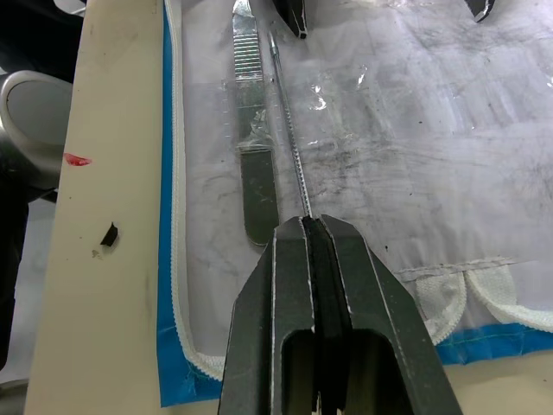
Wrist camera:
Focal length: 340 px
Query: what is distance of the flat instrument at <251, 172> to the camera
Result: The camera is separated from the flat instrument at <251, 172> by 114 millimeters.
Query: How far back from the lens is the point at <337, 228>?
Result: Seen from the camera, the point at <337, 228> lies at a depth of 93 millimeters.
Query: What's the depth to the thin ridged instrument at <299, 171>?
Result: By my estimate, the thin ridged instrument at <299, 171> is 115 millimeters from the camera.
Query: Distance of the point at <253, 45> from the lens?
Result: The camera sees the point at <253, 45> at a depth of 134 millimeters.
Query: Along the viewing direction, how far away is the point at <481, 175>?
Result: The depth of the point at <481, 175> is 116 millimeters.
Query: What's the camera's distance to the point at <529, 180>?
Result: Along the camera's viewing axis, the point at <529, 180> is 115 millimeters out.
